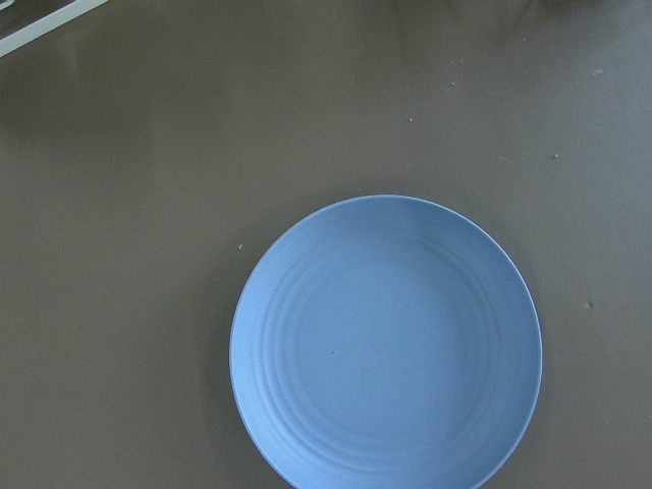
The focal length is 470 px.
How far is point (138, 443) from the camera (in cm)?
33.4
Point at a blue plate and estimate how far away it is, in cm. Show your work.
Position in the image: (385, 336)
Opposite edges: (231, 342), (540, 342)
Apparent span = 540 - 231 = 309 px
Physical span ~ 22.6 cm
Distance = focal length * physical span / apparent span = 470 * 22.6 / 309 = 34.4 cm
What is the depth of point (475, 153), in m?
0.383
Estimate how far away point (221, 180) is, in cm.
36.3
